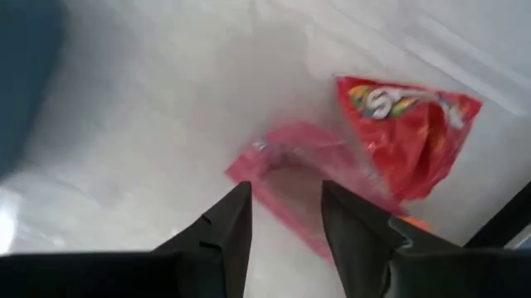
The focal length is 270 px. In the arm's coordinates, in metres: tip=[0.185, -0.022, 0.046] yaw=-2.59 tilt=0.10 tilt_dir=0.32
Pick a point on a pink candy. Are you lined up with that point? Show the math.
Pink candy: pixel (290, 175)
Going straight down, the gripper lands at: (291, 151)
Error right in the picture ≈ -0.001 m
Error up in the picture ≈ -0.016 m
Picture right, in the arm's axes = (cos(yaw), sin(yaw)) = (cos(-2.59), sin(-2.59)) = (-0.852, -0.524)
Picture up, in the arm's axes = (-sin(yaw), cos(yaw)) = (0.524, -0.852)
Move = error right · picture right + error up · picture up = -0.001 · (-0.852, -0.524) + (-0.016) · (0.524, -0.852) = (-0.008, 0.014) m
Goal = tip + move = (0.185, -0.022) + (-0.008, 0.014) = (0.177, -0.008) m
Distance to move = √((-0.008)² + 0.014²) = 0.016 m
Lined up (within 0.02 m)? 0.016 < 0.02, so yes
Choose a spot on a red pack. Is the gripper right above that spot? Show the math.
Red pack: pixel (411, 124)
Going straight down, the gripper lands at: (291, 151)
Error right in the picture ≈ 0.056 m
Error up in the picture ≈ 0.022 m
Picture right, in the arm's axes = (cos(yaw), sin(yaw)) = (cos(-2.59), sin(-2.59)) = (-0.852, -0.524)
Picture up, in the arm's axes = (-sin(yaw), cos(yaw)) = (0.524, -0.852)
Move = error right · picture right + error up · picture up = 0.056 · (-0.852, -0.524) + 0.022 · (0.524, -0.852) = (-0.036, -0.048) m
Goal = tip + move = (0.185, -0.022) + (-0.036, -0.048) = (0.149, -0.070) m
Distance to move = √((-0.036)² + (-0.048)²) = 0.060 m
Lined up (within 0.02 m)? 0.060 ≥ 0.02, so no
